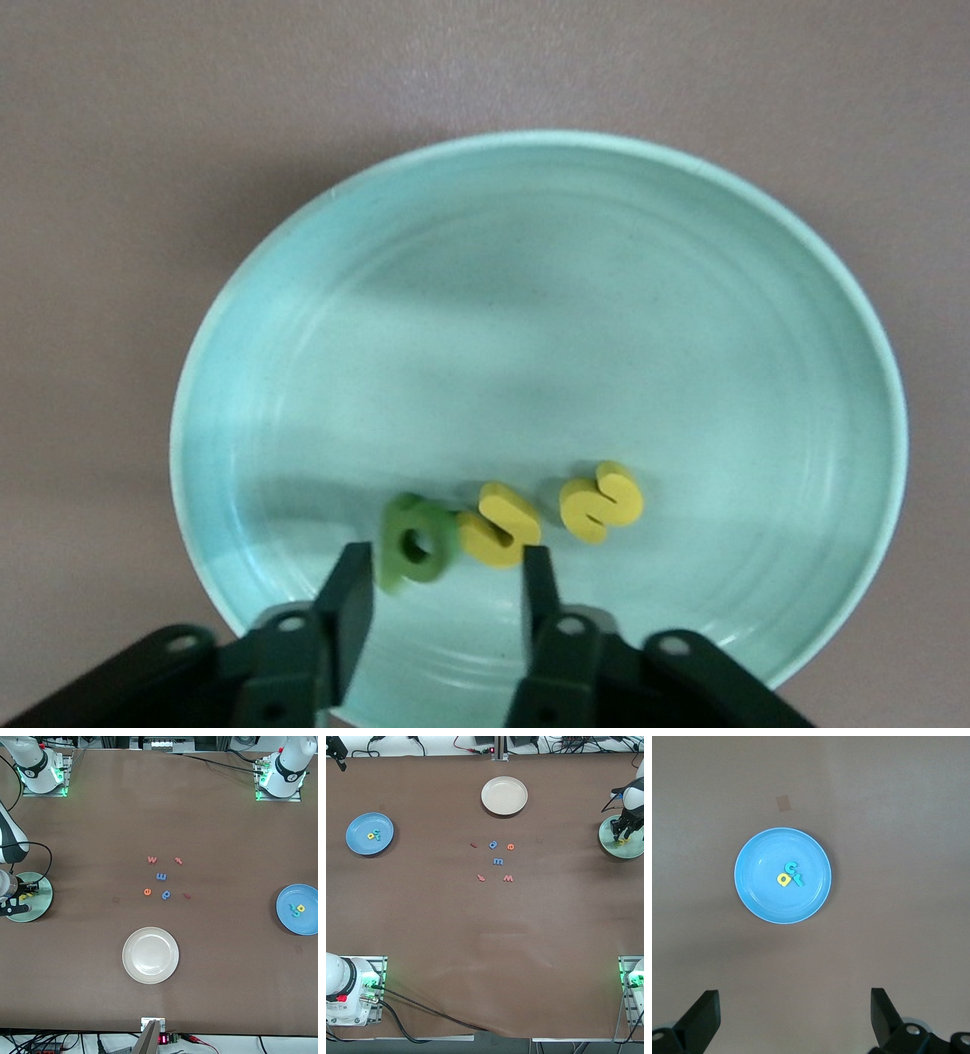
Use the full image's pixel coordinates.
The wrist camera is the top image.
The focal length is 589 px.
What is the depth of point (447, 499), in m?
0.186
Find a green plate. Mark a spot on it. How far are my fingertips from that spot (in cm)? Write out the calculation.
Where the fingertips would meet: pixel (450, 580), depth ≈ 16.4 cm
Green plate: pixel (639, 336), depth ≈ 16.5 cm
Forward = object depth − fingertip depth = 16.5 − 16.4 = 0.1 cm
Right of the fingertips ≈ 5.3 cm
Down from the fingertips ≈ -6.8 cm
Total distance = √(forward² + right² + down²) = √(0.1² + 5.3² + (-6.8)²) = 8.6 cm
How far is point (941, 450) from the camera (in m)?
0.179
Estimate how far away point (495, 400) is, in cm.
17.4
